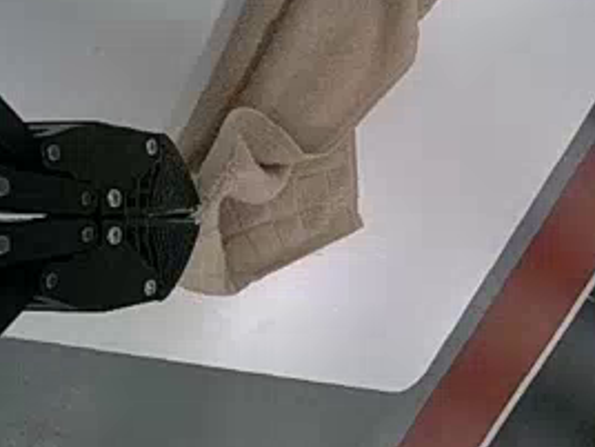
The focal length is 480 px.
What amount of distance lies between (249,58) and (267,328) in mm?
246

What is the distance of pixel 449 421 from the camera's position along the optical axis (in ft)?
8.133

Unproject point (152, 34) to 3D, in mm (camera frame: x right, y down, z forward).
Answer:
(-90, -119, 314)

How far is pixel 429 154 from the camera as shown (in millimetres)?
468

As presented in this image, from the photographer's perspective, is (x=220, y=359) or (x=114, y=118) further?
(x=220, y=359)

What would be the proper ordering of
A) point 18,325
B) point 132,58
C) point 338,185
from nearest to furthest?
point 132,58 < point 18,325 < point 338,185

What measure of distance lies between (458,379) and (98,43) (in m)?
2.399

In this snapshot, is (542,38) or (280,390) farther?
(280,390)

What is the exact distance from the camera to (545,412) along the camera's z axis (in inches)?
123.91

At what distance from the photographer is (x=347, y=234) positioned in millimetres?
444

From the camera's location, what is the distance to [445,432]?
8.220ft

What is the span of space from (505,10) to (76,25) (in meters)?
0.365

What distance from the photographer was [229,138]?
0.314m

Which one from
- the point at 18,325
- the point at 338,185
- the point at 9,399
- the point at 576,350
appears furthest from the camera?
the point at 576,350

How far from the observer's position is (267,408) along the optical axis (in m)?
1.744

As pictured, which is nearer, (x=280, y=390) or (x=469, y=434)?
(x=280, y=390)

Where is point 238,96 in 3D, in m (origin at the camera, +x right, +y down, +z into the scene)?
(-0.041, -0.091, 0.353)

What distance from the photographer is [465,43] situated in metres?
0.430

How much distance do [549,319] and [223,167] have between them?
2.745 m

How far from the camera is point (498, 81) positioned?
0.469 metres

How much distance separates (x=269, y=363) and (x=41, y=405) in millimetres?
1112

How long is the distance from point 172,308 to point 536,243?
7.020 ft

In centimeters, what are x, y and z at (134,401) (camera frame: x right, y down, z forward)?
(-46.6, 51.4, 147.4)
